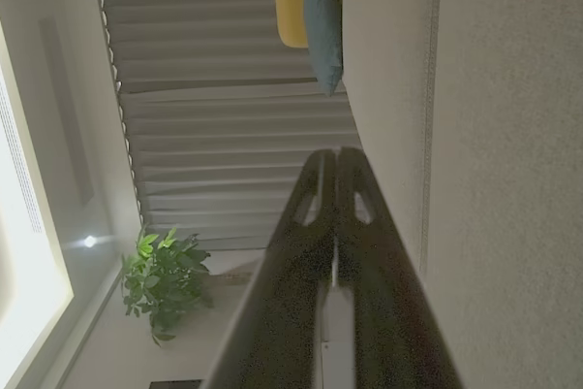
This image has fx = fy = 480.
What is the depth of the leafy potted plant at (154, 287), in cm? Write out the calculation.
Real size ≈ 68.0 cm
Edge pixels: (127, 310), (201, 249)
Apparent size = √((201 − 127)² + (310 − 249)²) = 96 px
Distance = focal length × real size ÷ apparent size = 480 × 68.0 ÷ 96 = 340.0 cm
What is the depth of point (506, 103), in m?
0.261
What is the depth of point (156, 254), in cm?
361.6
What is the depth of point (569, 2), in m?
0.198
